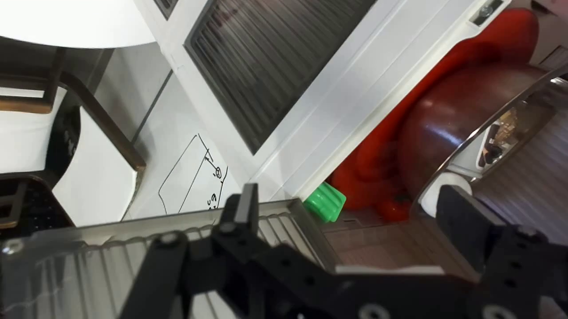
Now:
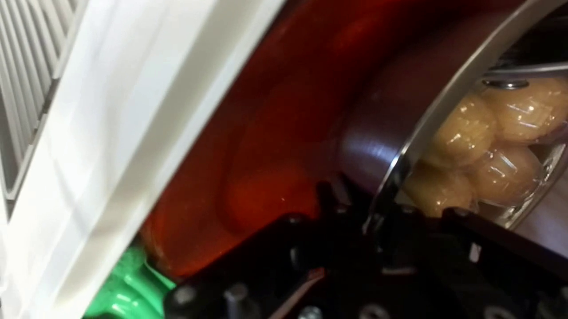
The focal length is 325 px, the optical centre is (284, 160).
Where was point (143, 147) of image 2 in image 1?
[378, 104]
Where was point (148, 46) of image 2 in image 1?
[385, 67]
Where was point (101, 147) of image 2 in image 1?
[350, 106]
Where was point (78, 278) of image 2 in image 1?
[321, 169]
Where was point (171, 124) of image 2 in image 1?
[391, 96]
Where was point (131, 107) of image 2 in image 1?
[373, 89]
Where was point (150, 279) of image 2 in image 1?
[326, 188]
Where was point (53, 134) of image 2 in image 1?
[306, 105]
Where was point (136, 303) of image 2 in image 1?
[321, 198]
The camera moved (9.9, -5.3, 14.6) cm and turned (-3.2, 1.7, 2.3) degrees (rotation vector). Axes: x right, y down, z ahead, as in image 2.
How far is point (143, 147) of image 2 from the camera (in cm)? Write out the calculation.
Match in image 1: (378, 104)
Lens distortion: small
Corrected for the turn = (378, 104) rotated by (3.2, -1.7, -2.3) degrees = (366, 82)
Disparity in x = 366 − 143 = 223 px
Pixels from centre = 366 − 284 = 82 px
Depth = (focal length × move right − pixels from centre × move ahead) ÷ disparity = (325 × 9.9 − 82 × 14.6) ÷ 223 = (3217.5 − 1197.2) ÷ 223 = 2020.3 ÷ 223 = 9.1 cm
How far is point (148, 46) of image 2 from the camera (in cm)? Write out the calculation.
Match in image 1: (385, 67)
Lens distortion: small
Corrected for the turn = (385, 67) rotated by (3.2, -1.7, -2.3) degrees = (372, 44)
Disparity in x = 372 − 148 = 224 px
Pixels from centre = 372 − 284 = 88 px
Depth = (focal length × move right − pixels from centre × move ahead) ÷ disparity = (325 × 9.9 − 88 × 14.6) ÷ 224 = (3217.5 − 1284.8) ÷ 224 = 1932.7 ÷ 224 = 8.6 cm
